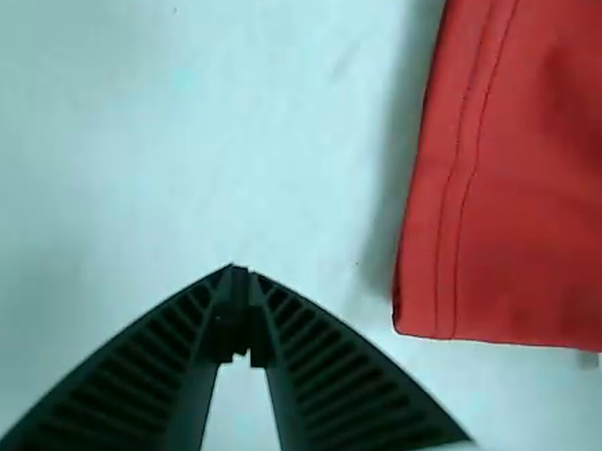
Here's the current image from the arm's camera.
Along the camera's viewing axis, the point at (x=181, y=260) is 20 centimetres out.
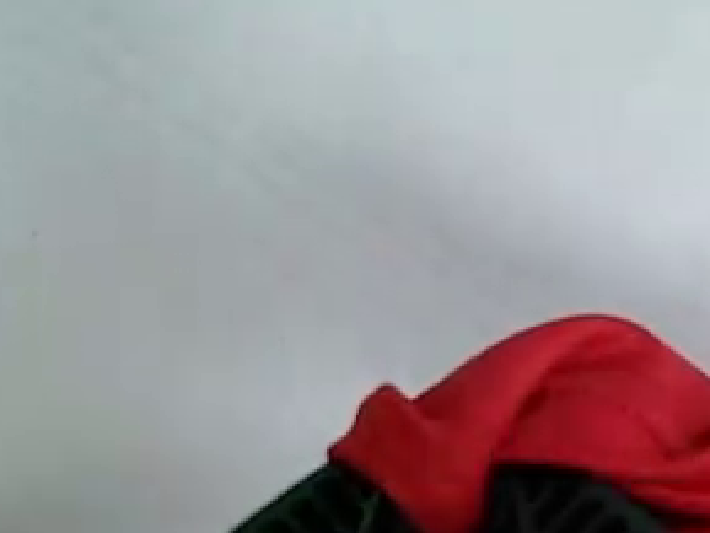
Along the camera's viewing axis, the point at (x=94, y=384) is 22 centimetres out.
